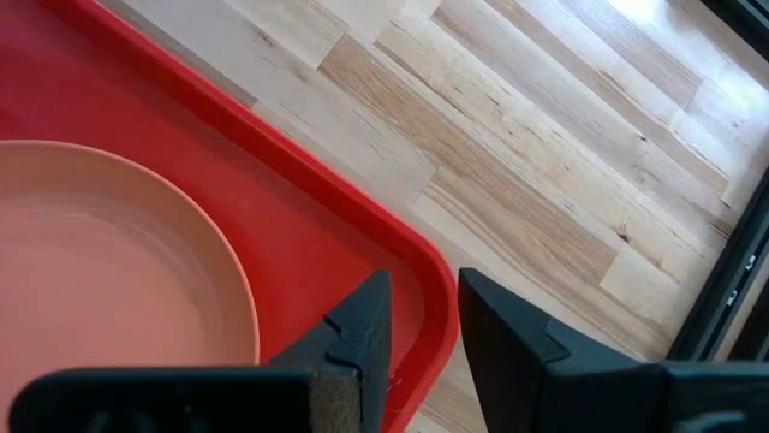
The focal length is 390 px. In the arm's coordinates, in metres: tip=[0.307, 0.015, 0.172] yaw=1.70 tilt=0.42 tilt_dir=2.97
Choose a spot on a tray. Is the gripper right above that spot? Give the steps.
Tray: at (100, 92)
Where the gripper would land: (372, 254)
Error right in the picture: about -0.187 m
Error up in the picture: about 0.111 m
Picture right, in the arm's axes = (cos(yaw), sin(yaw)) = (cos(1.70), sin(1.70)) = (-0.129, 0.992)
Picture up, in the arm's axes = (-sin(yaw), cos(yaw)) = (-0.992, -0.129)
Move = error right * picture right + error up * picture up = -0.187 * (-0.129, 0.992) + 0.111 * (-0.992, -0.129) = (-0.086, -0.200) m
Goal = tip + move = (0.307, 0.015) + (-0.086, -0.200) = (0.221, -0.185) m
Length of the move = sqrt((-0.086)^2 + (-0.200)^2) = 0.218 m
Lined up (within 0.02 m)? 0.218 >= 0.02, so no
